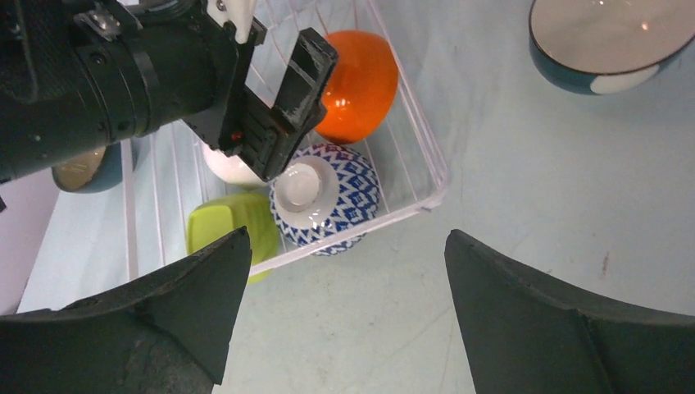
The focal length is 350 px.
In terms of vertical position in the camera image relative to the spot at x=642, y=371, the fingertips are further up.
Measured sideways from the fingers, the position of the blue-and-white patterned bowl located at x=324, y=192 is 2 centimeters left.
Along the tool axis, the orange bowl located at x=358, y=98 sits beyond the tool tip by 19 centimeters.
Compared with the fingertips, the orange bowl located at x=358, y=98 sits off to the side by 1 centimeter right.
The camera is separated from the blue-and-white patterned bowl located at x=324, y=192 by 31 centimeters.
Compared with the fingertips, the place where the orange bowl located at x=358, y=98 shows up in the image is higher.
